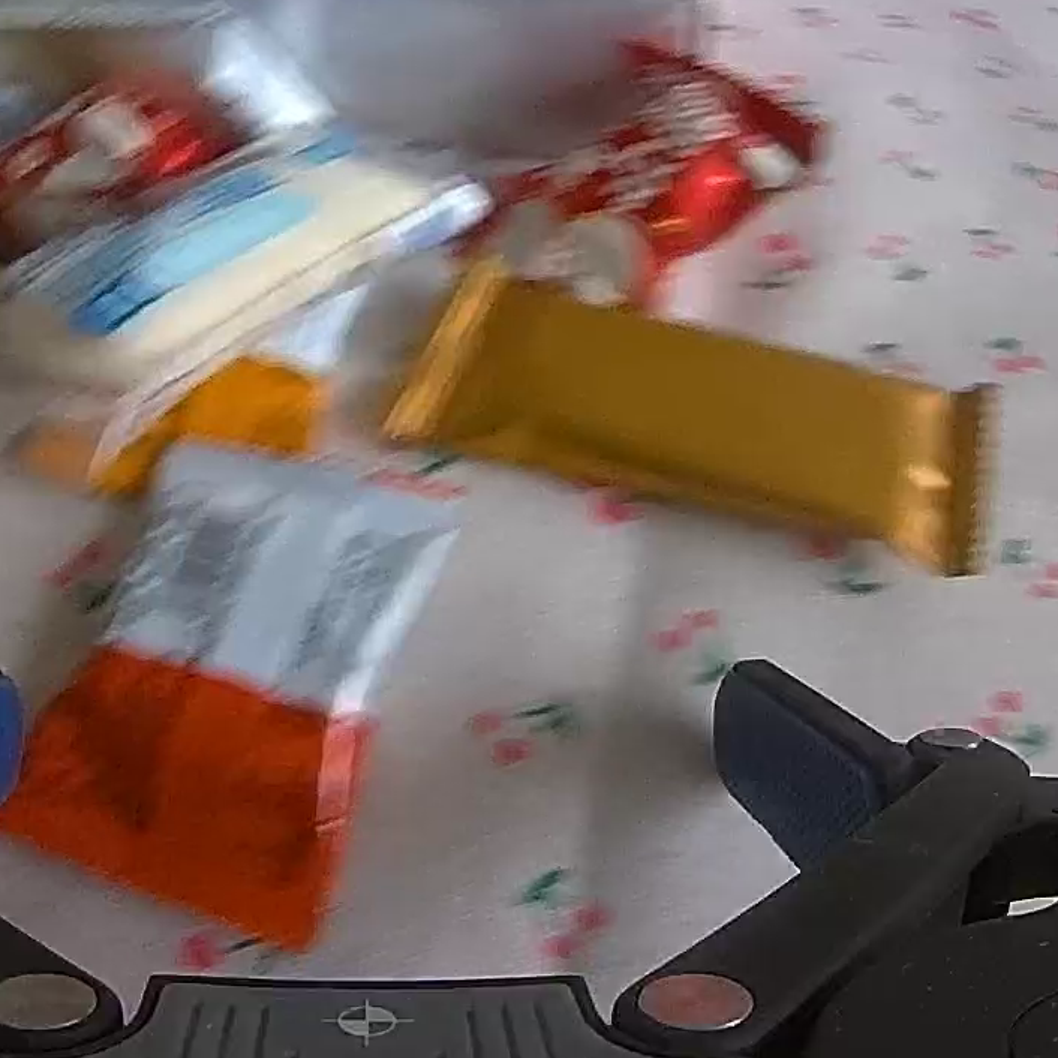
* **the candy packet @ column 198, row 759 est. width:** 0.04 meters.
